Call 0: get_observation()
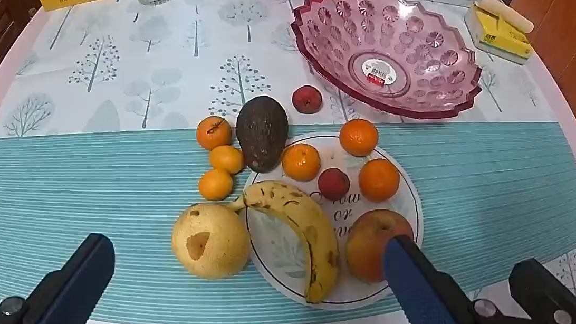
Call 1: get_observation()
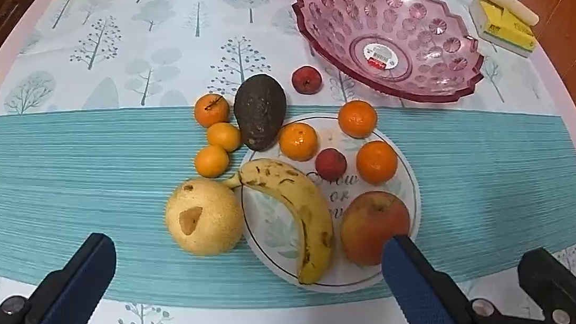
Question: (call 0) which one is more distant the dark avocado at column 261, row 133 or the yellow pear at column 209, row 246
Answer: The farther one is the dark avocado.

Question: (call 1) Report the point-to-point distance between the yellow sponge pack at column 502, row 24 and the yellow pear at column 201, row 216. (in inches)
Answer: Roughly 24.5 in.

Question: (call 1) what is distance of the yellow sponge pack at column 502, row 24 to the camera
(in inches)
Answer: The depth is 17.1 in.

